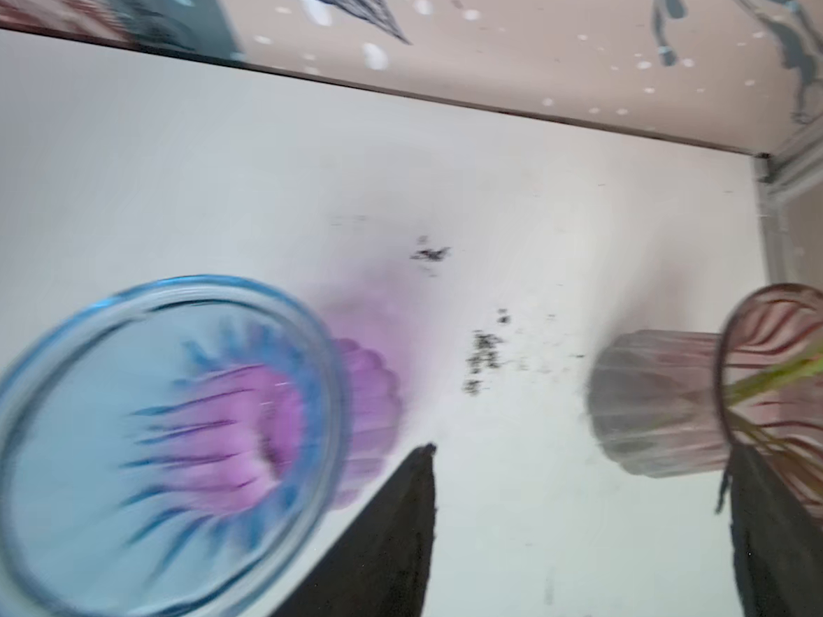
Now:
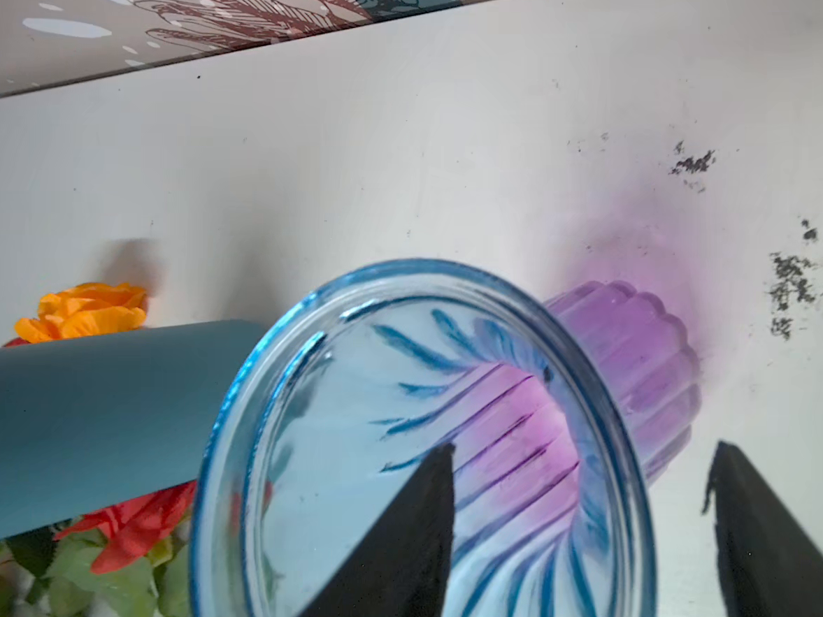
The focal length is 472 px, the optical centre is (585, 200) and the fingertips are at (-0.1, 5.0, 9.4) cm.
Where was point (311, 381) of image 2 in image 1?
[90, 356]
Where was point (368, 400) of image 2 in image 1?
[138, 382]
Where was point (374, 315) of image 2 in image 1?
[174, 312]
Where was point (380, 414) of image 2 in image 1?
[142, 395]
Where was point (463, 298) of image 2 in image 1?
[262, 309]
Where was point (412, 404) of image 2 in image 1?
[168, 393]
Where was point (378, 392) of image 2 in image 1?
[148, 377]
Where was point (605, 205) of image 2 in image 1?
[350, 275]
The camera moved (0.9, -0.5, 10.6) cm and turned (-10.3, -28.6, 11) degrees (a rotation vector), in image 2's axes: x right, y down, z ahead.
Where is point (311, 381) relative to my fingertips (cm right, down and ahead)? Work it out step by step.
Same point in image 1: (90, 356)
Lens distortion: small
With the camera's turn undone = (90, 356) rotated by (10.3, 28.6, -11) degrees = (461, 282)
Shift in x = 461 - 311 = 150 px
Pixels from centre = 461 - 585 = -124 px
Depth = (focal length * move right - pixels from centre * move ahead) / shift = (472 * 0.9 - (-124) * 10.6) / 150 = (424.8 - (-1314.4)) / 150 = 1739.2 / 150 = 11.6 cm
Right of the camera: about -6.8 cm
Down from the camera: about 4.2 cm
Offset = (right, down, depth) - fingertips = (-6.8, 4.2, 11.6) - (-0.1, 5.0, 9.4) = (-6.7, -0.8, 2.2) cm
Would closing now pinch that exact spot? no
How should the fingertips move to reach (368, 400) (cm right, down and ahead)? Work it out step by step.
Same point in image 1: (138, 382)
Lens distortion: small
With the camera's turn undone = (138, 382) rotated by (10.3, 28.6, -11) degrees = (492, 298)
Shift in x = 492 - 368 = 124 px
Pixels from centre = 492 - 585 = -93 px
Depth = (focal length * move right - pixels from centre * move ahead) / shift = (472 * 0.9 - (-93) * 10.6) / 124 = (424.8 - (-985.8)) / 124 = 1410.6 / 124 = 11.4 cm
Right of the camera: about -5.3 cm
Down from the camera: about 4.5 cm
Offset = (right, down, depth) - fingertips = (-5.3, 4.5, 11.4) - (-0.1, 5.0, 9.4) = (-5.2, -0.5, 2.0) cm
Would closing now pinch that exact spot? no
